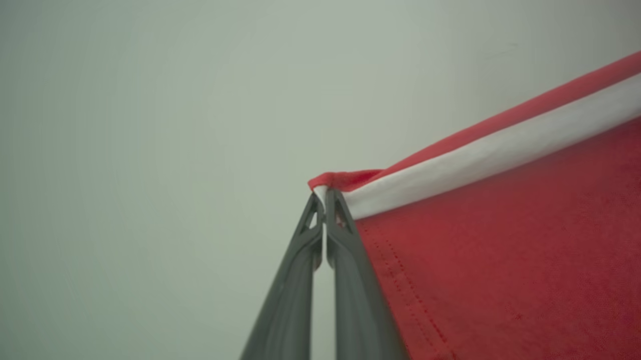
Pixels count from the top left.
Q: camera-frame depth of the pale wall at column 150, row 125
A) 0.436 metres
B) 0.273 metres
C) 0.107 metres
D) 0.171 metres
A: A) 0.436 metres
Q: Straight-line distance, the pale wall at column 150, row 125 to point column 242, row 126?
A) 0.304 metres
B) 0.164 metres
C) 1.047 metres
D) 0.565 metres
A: B) 0.164 metres
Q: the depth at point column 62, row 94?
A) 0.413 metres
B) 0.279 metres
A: A) 0.413 metres
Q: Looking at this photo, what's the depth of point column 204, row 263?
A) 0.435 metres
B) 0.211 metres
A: A) 0.435 metres
